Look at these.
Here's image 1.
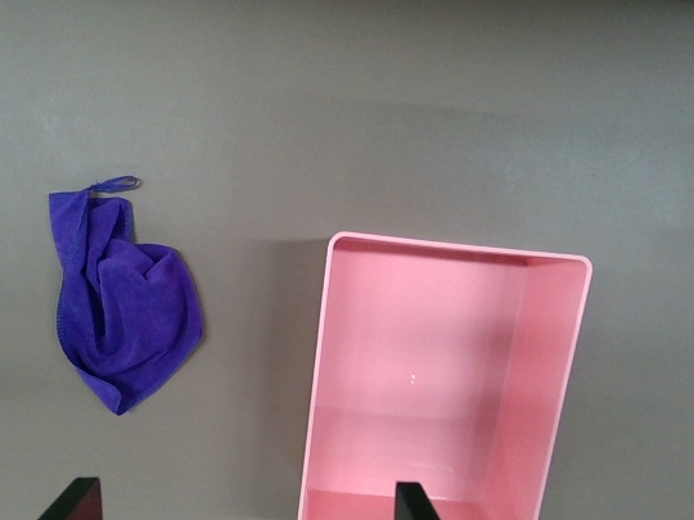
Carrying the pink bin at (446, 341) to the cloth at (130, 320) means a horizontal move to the left in the frame.
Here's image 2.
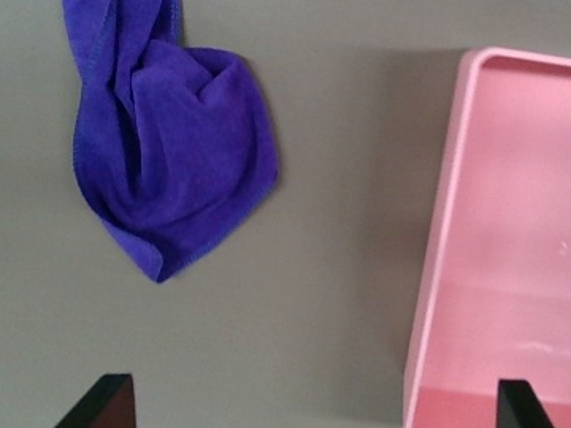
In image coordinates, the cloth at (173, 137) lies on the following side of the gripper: left.
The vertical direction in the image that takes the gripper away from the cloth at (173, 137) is down.
